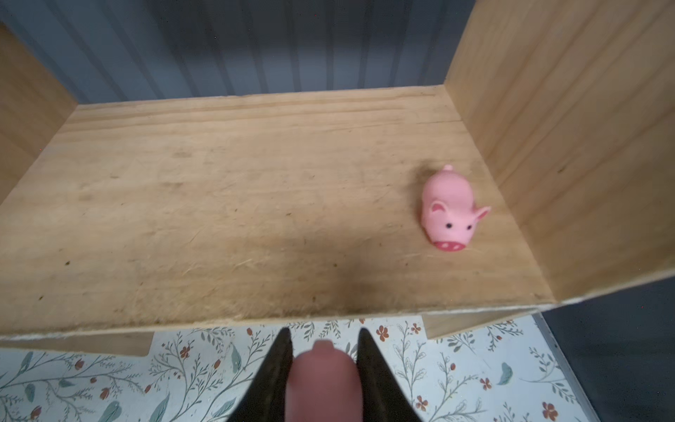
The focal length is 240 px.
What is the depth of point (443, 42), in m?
0.384
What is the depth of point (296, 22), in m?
0.334
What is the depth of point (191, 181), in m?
0.184
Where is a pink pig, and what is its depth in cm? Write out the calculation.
Location: (451, 216)
Edges: (426, 231), (472, 191)
Size in pixels = √((472 − 426)² + (231 − 191)²) = 61 px
True size ≈ 3.5 cm
Distance from the camera = focal length × true size / size in pixels = 240 × 3.5 / 61 = 13.8 cm
